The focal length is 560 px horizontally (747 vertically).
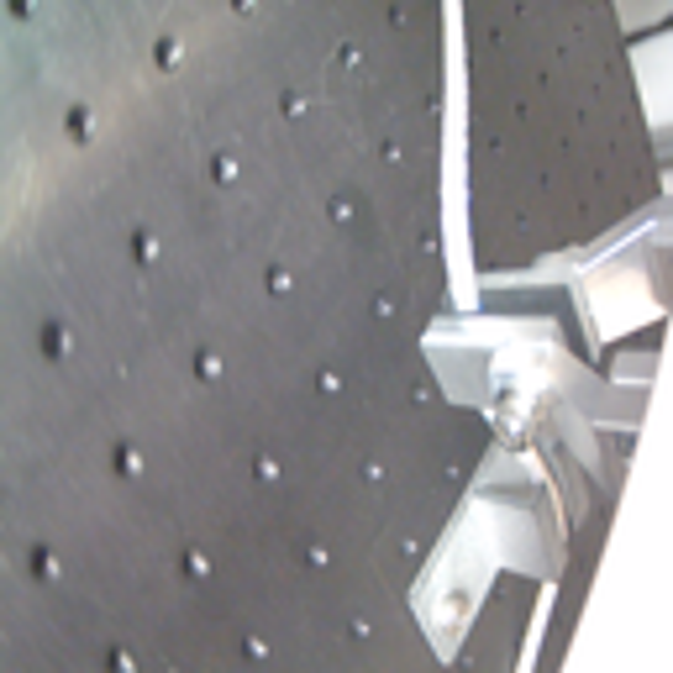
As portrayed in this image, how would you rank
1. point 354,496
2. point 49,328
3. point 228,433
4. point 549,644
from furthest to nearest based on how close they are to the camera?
point 549,644 → point 354,496 → point 228,433 → point 49,328

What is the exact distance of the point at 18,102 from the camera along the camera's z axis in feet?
0.323

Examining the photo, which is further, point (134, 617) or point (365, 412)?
point (365, 412)

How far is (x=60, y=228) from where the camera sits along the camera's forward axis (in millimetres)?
104

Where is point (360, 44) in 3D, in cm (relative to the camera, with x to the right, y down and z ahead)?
(0.8, -6.4, 15.3)

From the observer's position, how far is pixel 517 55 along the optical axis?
203 mm

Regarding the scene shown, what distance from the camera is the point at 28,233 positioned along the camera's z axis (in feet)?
0.329

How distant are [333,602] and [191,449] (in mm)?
53

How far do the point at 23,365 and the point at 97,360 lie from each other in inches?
0.61

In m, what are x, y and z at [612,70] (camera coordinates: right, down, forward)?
(0.149, -0.108, 0.262)

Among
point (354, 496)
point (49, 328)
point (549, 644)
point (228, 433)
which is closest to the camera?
point (49, 328)

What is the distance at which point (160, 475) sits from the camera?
0.117 meters

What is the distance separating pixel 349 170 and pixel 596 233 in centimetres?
15.0

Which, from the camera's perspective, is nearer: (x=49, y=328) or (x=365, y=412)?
(x=49, y=328)

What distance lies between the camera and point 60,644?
102 millimetres

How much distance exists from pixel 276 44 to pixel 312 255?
0.139 feet

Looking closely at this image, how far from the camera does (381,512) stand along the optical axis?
0.513ft

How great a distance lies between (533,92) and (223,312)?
152mm

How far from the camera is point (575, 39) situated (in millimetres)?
236

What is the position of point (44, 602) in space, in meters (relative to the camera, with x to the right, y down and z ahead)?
(-0.059, 0.040, 0.101)

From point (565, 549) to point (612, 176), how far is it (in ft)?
0.512

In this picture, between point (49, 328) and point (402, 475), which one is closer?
point (49, 328)

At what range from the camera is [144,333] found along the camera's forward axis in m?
0.116
